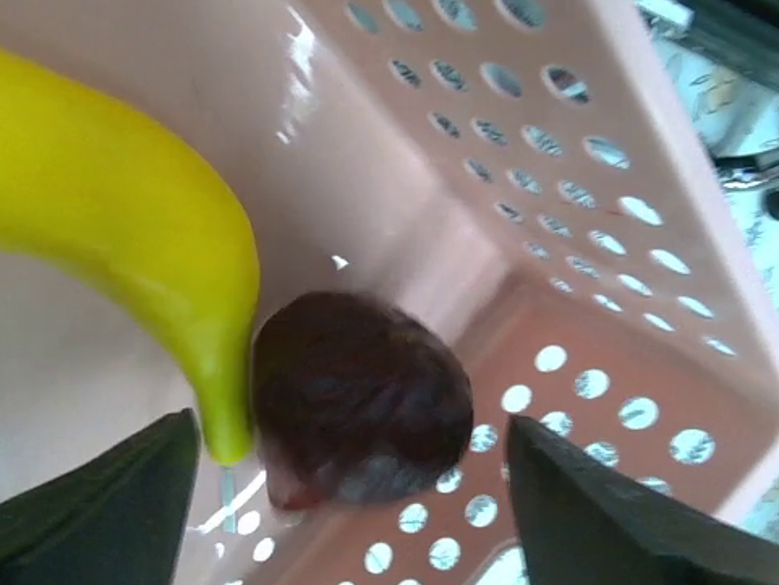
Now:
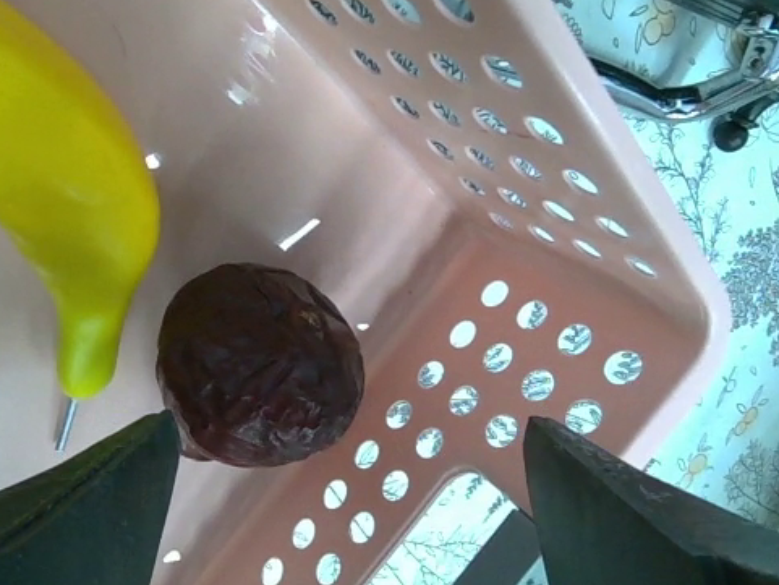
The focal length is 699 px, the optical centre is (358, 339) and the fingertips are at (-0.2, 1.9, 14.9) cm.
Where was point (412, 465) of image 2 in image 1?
[462, 533]
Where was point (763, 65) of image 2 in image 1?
out of view
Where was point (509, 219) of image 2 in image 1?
[572, 284]
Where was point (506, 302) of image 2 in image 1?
[563, 368]
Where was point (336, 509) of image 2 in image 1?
[379, 574]
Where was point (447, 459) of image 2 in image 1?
[501, 529]
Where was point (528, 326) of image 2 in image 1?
[588, 396]
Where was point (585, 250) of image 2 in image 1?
[656, 322]
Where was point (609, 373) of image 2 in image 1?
[676, 452]
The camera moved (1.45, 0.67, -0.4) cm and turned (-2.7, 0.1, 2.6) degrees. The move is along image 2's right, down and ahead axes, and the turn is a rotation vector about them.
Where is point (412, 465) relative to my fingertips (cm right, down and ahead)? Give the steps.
In image 1: (462, 533)
Lens distortion: small
Corrected for the turn = (462, 533) rotated by (2.7, -0.1, -2.6) degrees = (467, 493)
Disparity in x = 467 − 412 = 55 px
Pixels from centre = 467 − 358 = 109 px
Depth = (focal length × move right − pixels from centre × move ahead) ÷ disparity = (699 × 1.45 − 109 × (-0.4)) ÷ 55 = (1013.55 − (-43.6)) ÷ 55 = 1057.15 ÷ 55 = 19.2 cm
Right of the camera = (x − centre x) × depth ÷ focal length = (412 − 358) × 19.2 ÷ 699 = 1.5 cm
Down from the camera = (y − centre y) × depth ÷ focal length = (465 − 339) × 19.2 ÷ 699 = 3.5 cm
From the fingertips = (right, down, depth) − fingertips = (1.5, 3.5, 19.2) − (-0.2, 1.9, 14.9) = (1.7, 1.6, 4.3) cm
If I closed now, would that point be between the fingertips? no
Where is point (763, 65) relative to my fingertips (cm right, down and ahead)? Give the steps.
In image 1: out of view, so can't triangulate
Depth by eye ≈ 19.6 cm
Right of the camera ≈ 11.5 cm
Down from the camera ≈ -7.8 cm
From the fingertips = (right, down, depth) − fingertips = (11.5, -7.8, 19.6) − (-0.2, 1.9, 14.9) = (11.7, -9.7, 4.7) cm
If I closed now, would that point be between the fingertips? no
